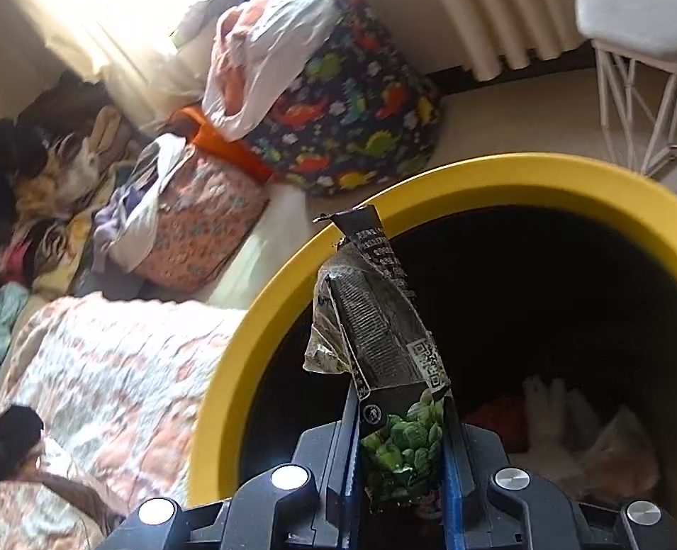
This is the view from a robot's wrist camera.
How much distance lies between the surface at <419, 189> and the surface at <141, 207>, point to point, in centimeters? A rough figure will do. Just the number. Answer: 129
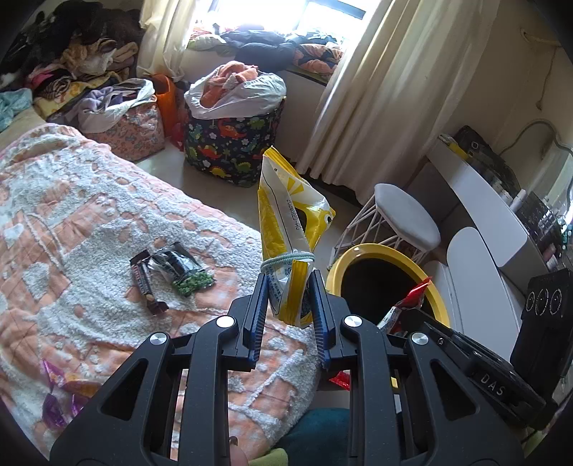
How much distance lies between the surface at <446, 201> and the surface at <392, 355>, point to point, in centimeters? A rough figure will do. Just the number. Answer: 157
